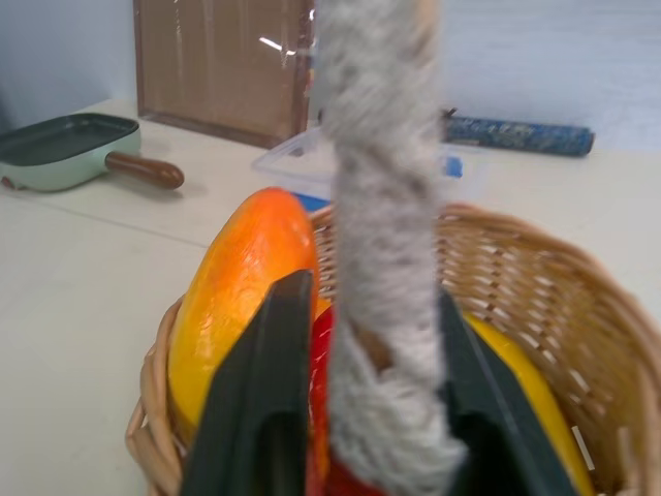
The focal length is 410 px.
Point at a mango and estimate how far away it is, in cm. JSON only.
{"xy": [264, 243], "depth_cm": 14.6}
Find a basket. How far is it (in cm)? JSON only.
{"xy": [524, 281], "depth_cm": 21.0}
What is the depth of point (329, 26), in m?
0.066
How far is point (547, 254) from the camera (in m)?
0.195
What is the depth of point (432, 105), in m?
0.066
